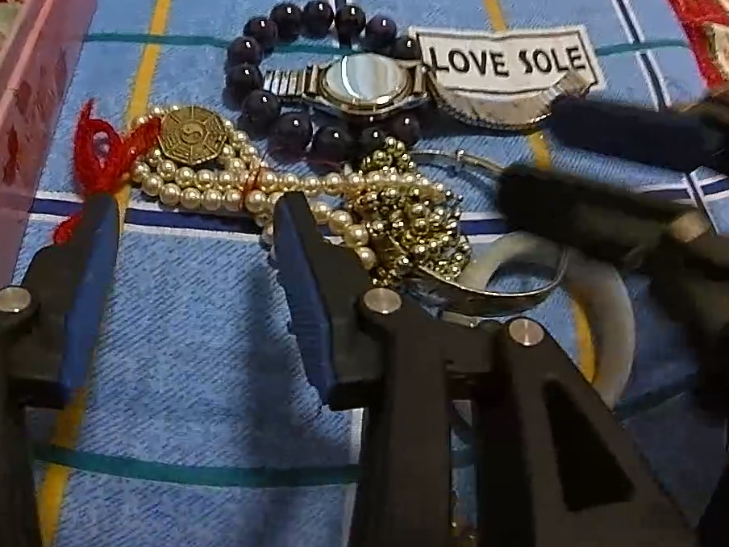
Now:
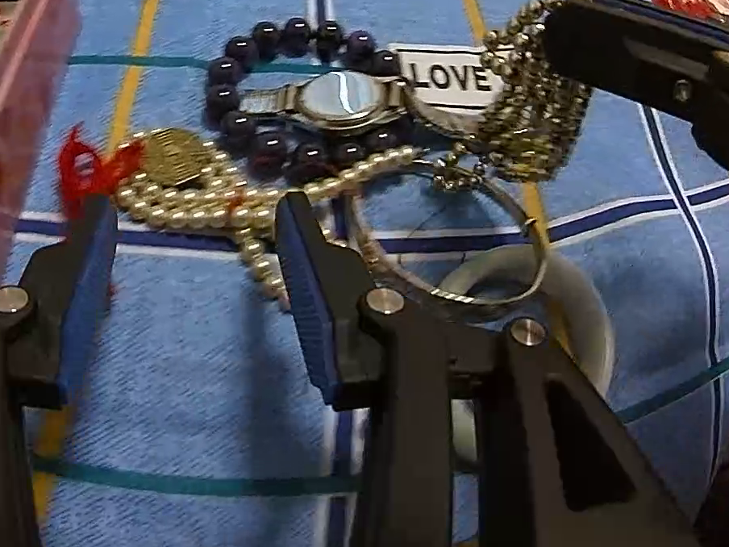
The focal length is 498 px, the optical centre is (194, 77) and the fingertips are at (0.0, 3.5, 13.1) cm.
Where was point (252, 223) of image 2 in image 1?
[267, 208]
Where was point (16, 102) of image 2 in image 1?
[32, 80]
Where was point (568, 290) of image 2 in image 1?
[592, 278]
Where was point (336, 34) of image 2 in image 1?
[358, 17]
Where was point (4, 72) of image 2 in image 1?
[21, 48]
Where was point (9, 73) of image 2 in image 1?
[25, 49]
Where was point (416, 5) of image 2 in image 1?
out of view
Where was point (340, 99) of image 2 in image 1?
[363, 83]
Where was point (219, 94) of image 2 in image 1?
[243, 73]
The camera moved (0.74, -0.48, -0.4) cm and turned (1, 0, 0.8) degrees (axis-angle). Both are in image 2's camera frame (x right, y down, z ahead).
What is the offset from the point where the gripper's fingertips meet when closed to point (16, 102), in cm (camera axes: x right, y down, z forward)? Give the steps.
In image 1: (32, 80)
Lens distortion: too large to triangulate
Estimated depth ~ 15.7 cm
Right of the camera ~ -5.9 cm
Down from the camera ~ 0.8 cm
From the fingertips = (right, down, depth) - fingertips = (-5.9, 0.8, 15.7) - (0.0, 3.5, 13.1) = (-5.9, -2.7, 2.6) cm
Between the fingers? no
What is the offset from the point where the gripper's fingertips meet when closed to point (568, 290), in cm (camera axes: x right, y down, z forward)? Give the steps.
In image 1: (592, 278)
Lens distortion: too large to triangulate
Estimated depth ~ 11.9 cm
Right of the camera ~ 12.5 cm
Down from the camera ~ 7.1 cm
From the fingertips = (right, down, depth) - fingertips = (12.5, 7.1, 11.9) - (0.0, 3.5, 13.1) = (12.5, 3.6, -1.2) cm
Between the fingers? no
